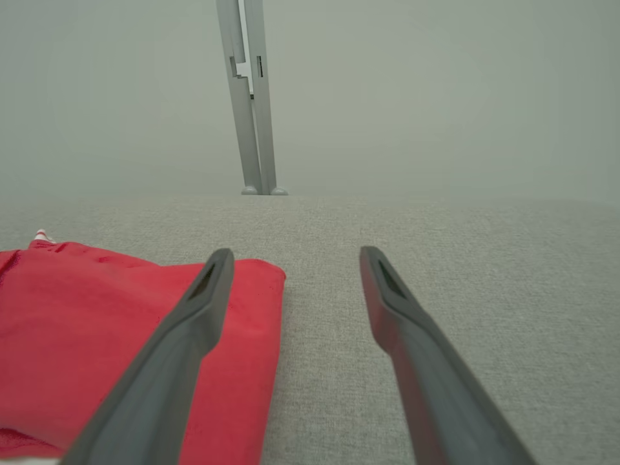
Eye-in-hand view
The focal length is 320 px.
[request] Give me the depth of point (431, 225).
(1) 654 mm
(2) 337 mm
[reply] 2
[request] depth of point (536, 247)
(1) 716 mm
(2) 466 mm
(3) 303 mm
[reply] 3
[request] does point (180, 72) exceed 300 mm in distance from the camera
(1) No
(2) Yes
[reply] 2
